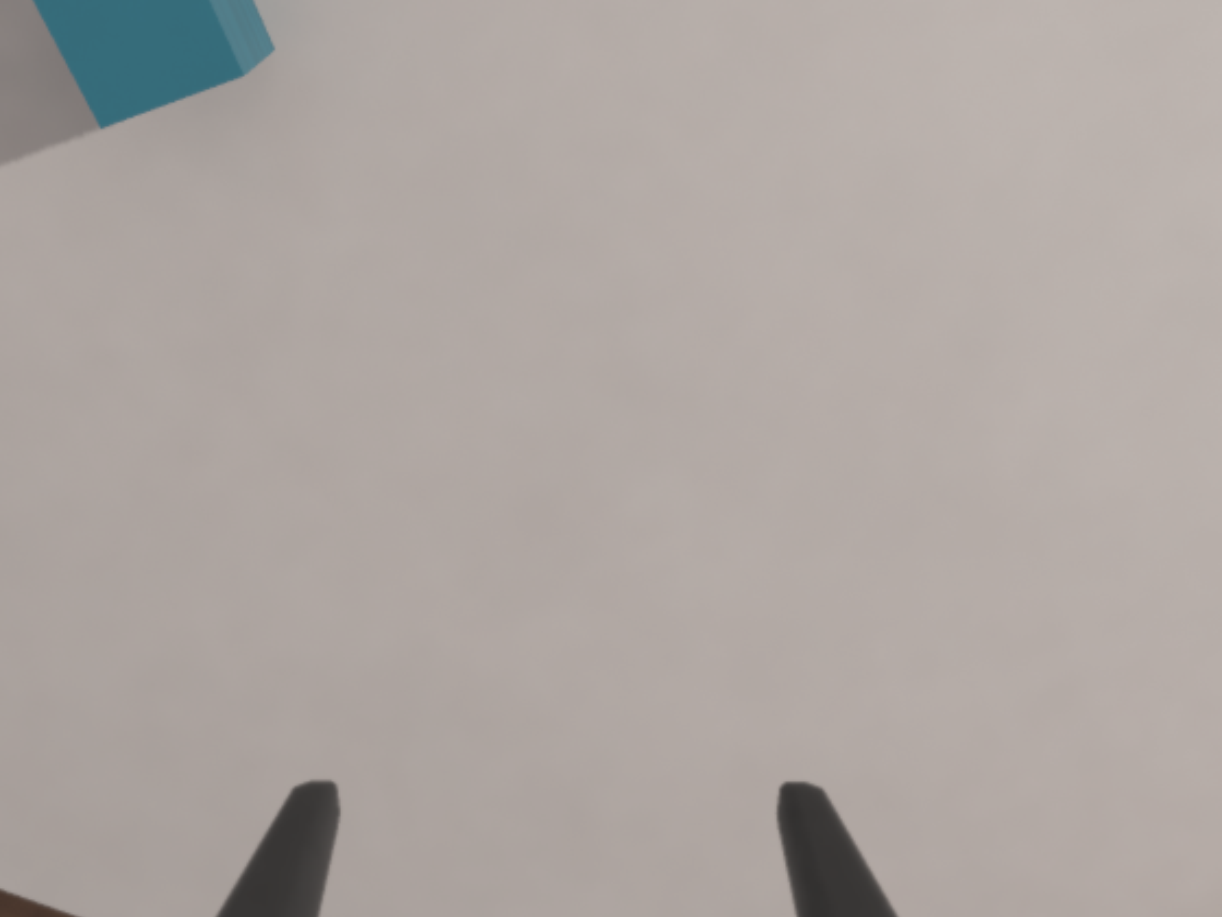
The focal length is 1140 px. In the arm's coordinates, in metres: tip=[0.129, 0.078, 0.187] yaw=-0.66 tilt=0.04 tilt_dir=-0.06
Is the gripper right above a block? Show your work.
Block: at (149, 16)
Where the gripper would land: (540, 265)
Gap right in the image ≈ -0.077 m
Gap up in the image ≈ 0.063 m
Image right, in the arm's axes = (cos(yaw), sin(yaw)) = (cos(-0.66), sin(-0.66)) = (0.790, -0.613)
Image up, in the arm's axes = (-sin(yaw), cos(yaw)) = (0.613, 0.790)
Move = gap right × image right + gap up × image up = -0.077 × (0.790, -0.613) + 0.063 × (0.613, 0.790) = (-0.022, 0.097) m
New position = tip + move = (0.129, 0.078) + (-0.022, 0.097) = (0.107, 0.175) m
Length of the move = √((-0.022)² + 0.097²) = 0.099 m
Lined up (within 0.02 m)? 0.099 ≥ 0.02, so no
